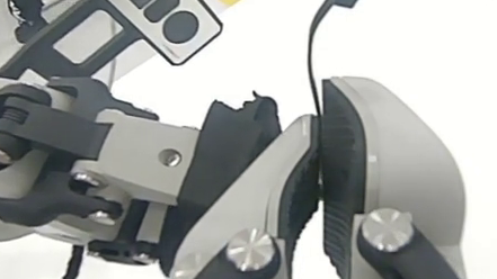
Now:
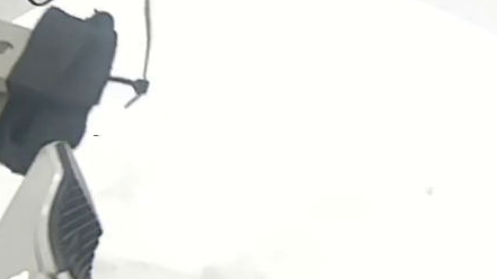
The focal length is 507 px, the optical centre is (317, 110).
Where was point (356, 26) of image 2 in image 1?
[486, 54]
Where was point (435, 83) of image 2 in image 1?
out of view
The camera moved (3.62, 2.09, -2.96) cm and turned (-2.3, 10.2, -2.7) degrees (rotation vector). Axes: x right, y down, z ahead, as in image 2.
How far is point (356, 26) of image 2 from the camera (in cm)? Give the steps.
Same point in image 1: (486, 54)
Lens distortion: small
Without the rotation = (486, 54) rotated by (2.3, -10.2, 2.7) degrees = (394, 42)
Shift in x = 394 - 356 = 38 px
Pixels from centre = 394 - 317 = 77 px
Depth = (focal length × move right - pixels from centre × move ahead) / shift = (507 × 3.62 - 77 × (-2.96)) / 38 = (1835.34 - (-227.92)) / 38 = 2063.26 / 38 = 54.3 cm
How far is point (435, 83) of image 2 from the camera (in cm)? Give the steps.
Same point in image 1: out of view, so can't triangulate
Depth ≈ 46.2 cm
